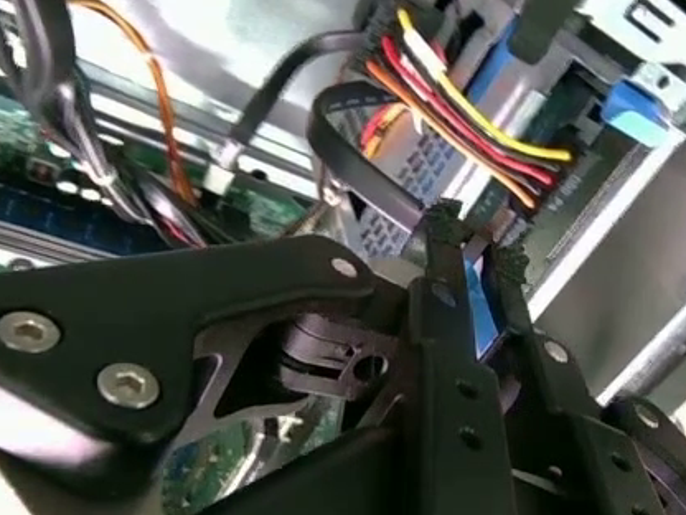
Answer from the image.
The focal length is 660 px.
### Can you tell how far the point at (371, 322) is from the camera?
0.113 metres

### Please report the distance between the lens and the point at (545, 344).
0.122 metres

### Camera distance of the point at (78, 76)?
0.212 metres

